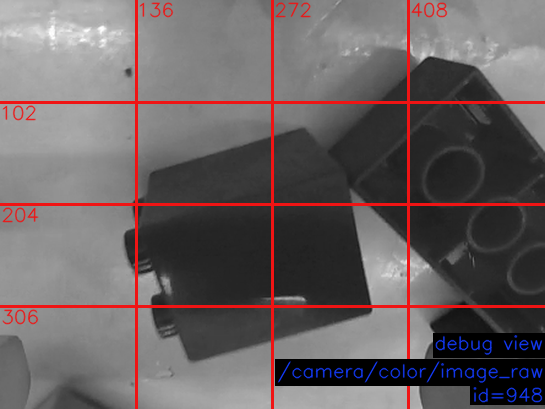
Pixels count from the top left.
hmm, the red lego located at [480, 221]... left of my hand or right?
I'd say right.
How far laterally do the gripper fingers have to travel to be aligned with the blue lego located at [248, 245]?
Something like 4 mm right.
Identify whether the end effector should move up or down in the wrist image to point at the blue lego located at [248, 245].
Camera frame says up.
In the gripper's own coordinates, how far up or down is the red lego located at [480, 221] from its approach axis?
Estimate: 19 mm up.
